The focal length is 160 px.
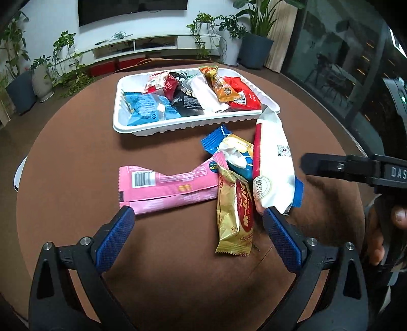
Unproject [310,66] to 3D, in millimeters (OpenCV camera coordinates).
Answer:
(1795, -1533, 1655)

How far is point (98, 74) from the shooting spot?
1.37 meters

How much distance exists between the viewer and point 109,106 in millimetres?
247

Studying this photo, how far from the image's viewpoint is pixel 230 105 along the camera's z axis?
0.767 feet

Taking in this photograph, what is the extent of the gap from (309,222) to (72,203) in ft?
0.93

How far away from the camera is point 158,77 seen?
0.25 metres

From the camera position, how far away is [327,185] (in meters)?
0.18

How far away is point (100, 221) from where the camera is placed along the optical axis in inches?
5.09

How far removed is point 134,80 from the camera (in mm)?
272

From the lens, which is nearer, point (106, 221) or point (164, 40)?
point (106, 221)

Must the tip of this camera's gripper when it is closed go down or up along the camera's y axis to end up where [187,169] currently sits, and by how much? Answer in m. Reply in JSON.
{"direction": "up", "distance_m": 0.027}

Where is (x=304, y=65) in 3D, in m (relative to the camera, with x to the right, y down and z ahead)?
(1.718, -1.572, 1.732)

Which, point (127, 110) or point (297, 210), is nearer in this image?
point (297, 210)

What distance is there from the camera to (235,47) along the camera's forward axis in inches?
61.32

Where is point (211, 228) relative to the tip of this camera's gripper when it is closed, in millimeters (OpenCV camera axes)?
(13, 27, 9)

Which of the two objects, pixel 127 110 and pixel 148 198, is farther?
pixel 127 110

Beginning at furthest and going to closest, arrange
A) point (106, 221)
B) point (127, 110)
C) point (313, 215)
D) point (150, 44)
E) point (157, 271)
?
1. point (150, 44)
2. point (127, 110)
3. point (313, 215)
4. point (106, 221)
5. point (157, 271)

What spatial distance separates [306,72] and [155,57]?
2.28m

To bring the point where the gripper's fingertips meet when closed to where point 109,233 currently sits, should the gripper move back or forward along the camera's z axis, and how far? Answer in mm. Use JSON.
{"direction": "back", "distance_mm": 61}

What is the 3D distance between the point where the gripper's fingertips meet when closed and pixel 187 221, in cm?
2.6

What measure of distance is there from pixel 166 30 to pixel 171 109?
6.015ft

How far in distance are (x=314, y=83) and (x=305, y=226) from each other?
268.8 centimetres

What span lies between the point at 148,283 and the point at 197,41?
6.427 feet

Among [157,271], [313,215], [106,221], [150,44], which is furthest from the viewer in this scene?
[150,44]

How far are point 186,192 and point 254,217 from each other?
75 millimetres

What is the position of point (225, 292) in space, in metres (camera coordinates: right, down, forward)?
(0.024, 0.115, 0.102)

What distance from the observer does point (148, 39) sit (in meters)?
1.36
